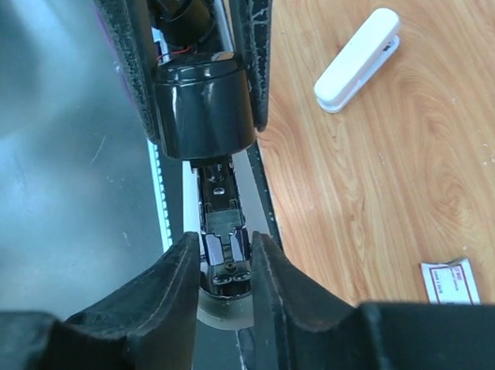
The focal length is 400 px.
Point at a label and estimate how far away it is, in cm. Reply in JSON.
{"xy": [451, 287], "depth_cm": 34.6}
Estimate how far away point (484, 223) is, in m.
0.358
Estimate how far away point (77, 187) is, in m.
0.516
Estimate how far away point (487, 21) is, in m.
0.398
